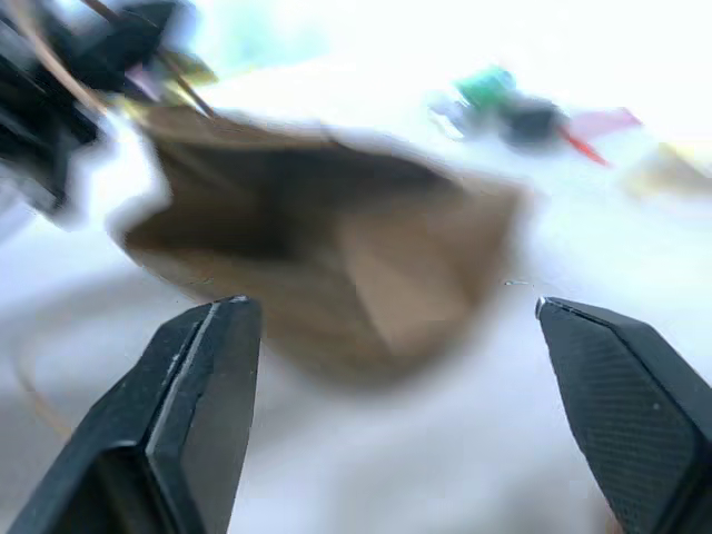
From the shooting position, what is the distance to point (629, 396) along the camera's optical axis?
0.07 metres

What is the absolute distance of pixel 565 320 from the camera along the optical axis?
0.298 ft

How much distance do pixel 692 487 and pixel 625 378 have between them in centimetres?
1.6

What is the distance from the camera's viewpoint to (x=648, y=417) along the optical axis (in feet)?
0.21

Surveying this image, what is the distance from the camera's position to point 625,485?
2.78 inches

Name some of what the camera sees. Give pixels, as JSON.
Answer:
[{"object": "paper bag", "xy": [335, 256]}]

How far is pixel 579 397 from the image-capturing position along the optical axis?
85mm

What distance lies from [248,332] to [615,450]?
69mm

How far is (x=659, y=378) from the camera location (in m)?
0.06

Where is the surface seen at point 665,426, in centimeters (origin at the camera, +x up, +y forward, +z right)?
(-2.2, 6.1, 4.4)

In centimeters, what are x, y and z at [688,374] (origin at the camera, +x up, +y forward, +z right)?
(-1.6, 6.4, 5.0)

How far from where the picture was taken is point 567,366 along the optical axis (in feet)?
0.29

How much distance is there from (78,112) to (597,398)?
24.4 centimetres

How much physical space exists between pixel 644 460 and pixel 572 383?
0.02 m

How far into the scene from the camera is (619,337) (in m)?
0.07
